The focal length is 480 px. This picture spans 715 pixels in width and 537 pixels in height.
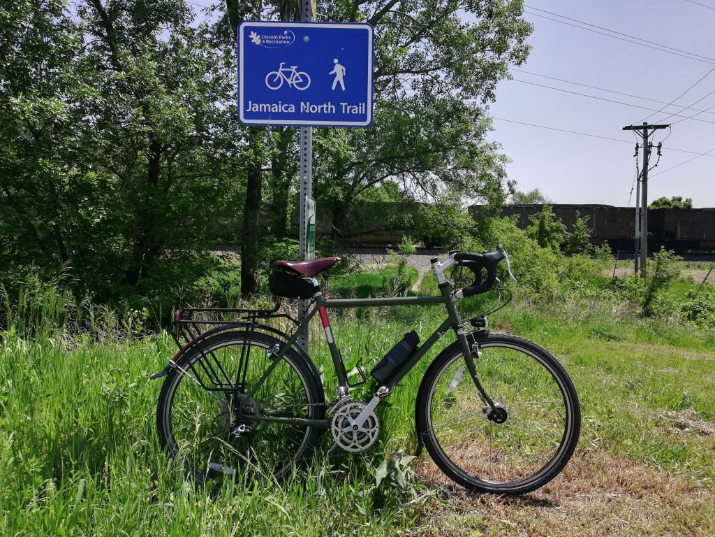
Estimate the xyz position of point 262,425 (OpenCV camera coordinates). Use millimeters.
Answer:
(-500, 822, 2508)

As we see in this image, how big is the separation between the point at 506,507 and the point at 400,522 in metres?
0.57

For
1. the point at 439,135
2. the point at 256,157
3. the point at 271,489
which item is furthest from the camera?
the point at 439,135

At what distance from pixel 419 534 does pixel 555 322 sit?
704 cm

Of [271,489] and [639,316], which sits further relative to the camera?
[639,316]

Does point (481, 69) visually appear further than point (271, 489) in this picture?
Yes

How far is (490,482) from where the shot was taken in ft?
8.01

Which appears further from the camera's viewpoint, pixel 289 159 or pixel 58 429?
pixel 289 159

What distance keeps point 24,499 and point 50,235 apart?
10.3 metres

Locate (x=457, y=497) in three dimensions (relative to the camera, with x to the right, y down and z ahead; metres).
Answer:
(0.50, 1.14, 2.38)

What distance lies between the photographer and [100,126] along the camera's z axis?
10734mm

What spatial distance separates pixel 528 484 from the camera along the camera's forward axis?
2.43 metres

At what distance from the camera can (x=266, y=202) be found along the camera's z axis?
47.0 feet

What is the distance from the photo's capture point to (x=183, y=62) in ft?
37.2

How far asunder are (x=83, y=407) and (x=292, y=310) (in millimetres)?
3332

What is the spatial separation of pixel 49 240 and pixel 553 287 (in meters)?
12.1

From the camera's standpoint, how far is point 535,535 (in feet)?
6.95

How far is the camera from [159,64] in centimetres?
1138

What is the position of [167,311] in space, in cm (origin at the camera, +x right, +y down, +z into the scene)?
(-440, 100, 1109)

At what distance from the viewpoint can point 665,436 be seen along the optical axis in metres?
3.12

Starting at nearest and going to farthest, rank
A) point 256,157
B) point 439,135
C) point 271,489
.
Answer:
1. point 271,489
2. point 256,157
3. point 439,135

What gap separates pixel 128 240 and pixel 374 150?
7373 mm

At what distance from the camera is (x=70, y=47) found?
32.7ft
